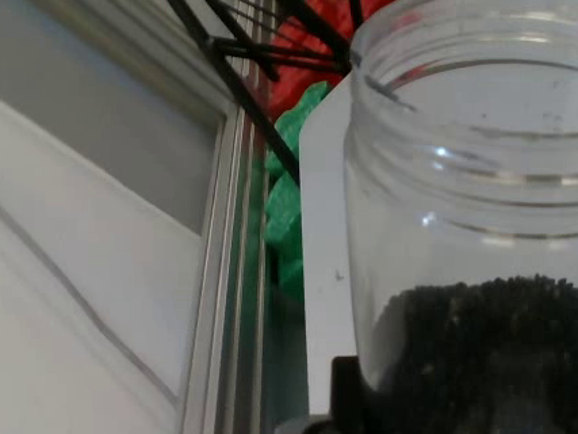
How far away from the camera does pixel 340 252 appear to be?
65.0 centimetres

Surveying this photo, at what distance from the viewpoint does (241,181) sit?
1026mm

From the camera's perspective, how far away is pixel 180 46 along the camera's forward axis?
1177mm

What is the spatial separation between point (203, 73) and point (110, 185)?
313mm

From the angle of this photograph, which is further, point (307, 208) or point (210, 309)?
point (210, 309)

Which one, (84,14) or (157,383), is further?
(84,14)

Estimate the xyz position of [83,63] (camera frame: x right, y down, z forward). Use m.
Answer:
(-0.261, -0.195, 1.074)

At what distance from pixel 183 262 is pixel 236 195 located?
0.353ft

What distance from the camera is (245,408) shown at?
2.371 feet

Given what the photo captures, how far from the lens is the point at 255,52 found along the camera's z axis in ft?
2.979

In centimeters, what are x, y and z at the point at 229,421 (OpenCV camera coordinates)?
(-5.1, 17.4, 69.6)

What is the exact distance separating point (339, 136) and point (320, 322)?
0.237 m

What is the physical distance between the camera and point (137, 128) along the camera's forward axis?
1071 millimetres

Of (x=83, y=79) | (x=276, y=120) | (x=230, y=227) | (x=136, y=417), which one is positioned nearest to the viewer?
(x=136, y=417)

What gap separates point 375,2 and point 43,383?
2.124 feet

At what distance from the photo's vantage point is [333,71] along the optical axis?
3.297 feet

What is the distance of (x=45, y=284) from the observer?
0.776 metres

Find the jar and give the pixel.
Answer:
[521,242]
